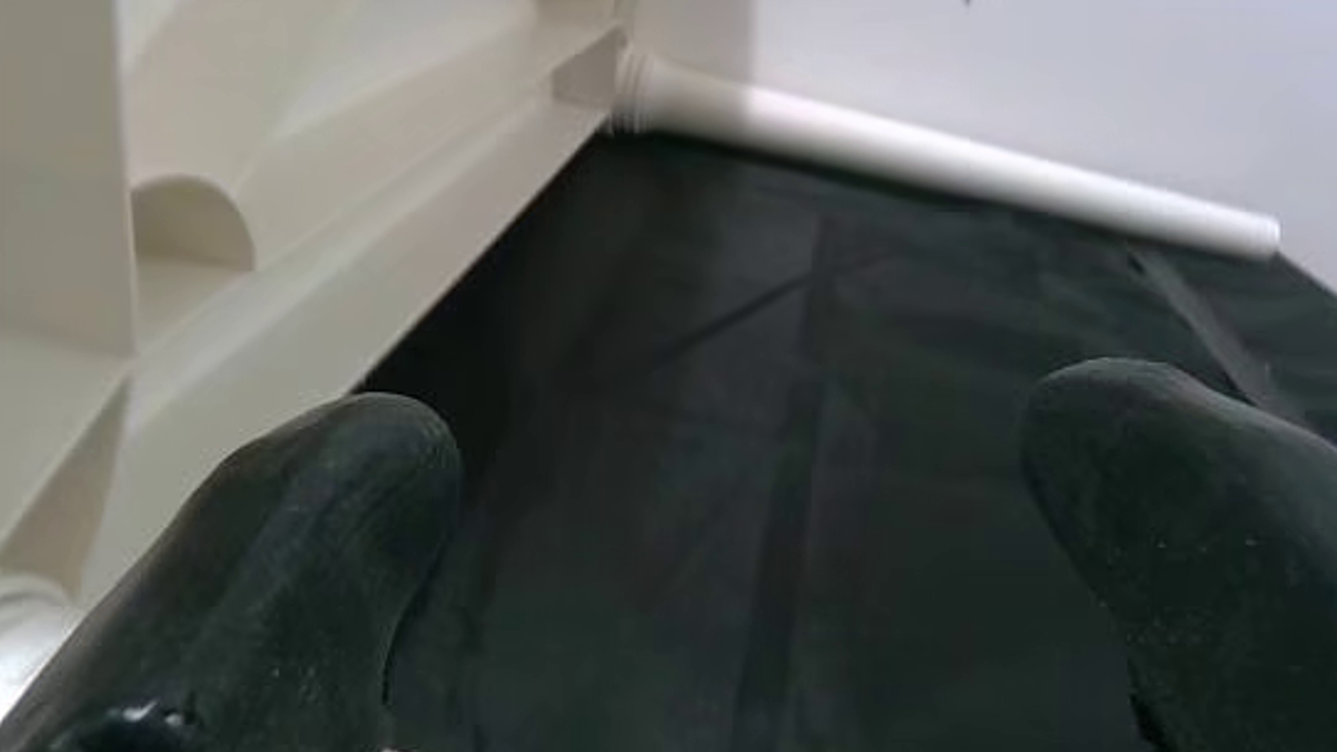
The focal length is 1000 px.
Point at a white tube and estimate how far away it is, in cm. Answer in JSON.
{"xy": [662, 94], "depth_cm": 62.0}
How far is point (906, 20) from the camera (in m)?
0.574
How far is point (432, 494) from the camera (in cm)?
9.1
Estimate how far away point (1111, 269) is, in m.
0.582
